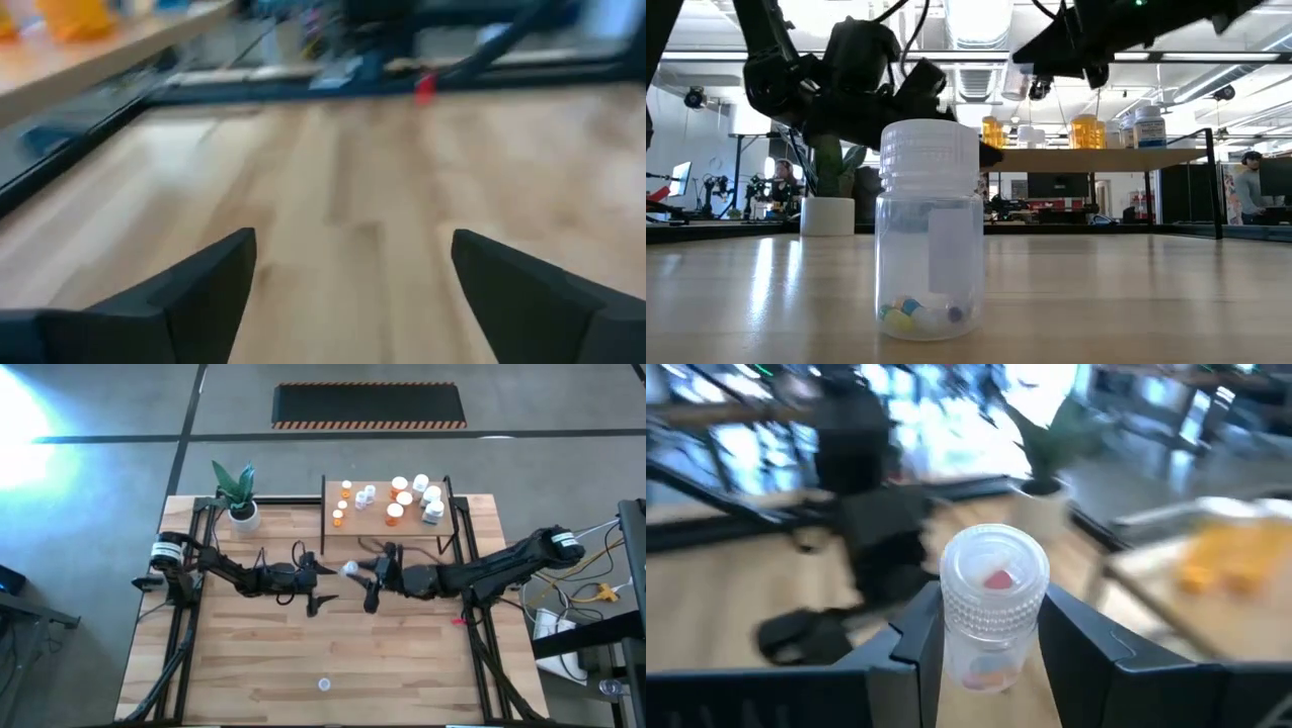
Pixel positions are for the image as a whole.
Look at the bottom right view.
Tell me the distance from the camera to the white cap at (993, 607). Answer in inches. 3.5 in
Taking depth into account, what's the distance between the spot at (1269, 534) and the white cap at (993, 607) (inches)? 8.1 in
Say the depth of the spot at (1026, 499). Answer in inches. 20.6 in
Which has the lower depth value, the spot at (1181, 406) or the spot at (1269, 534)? the spot at (1269, 534)
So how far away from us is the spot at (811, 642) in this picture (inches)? 7.6 in
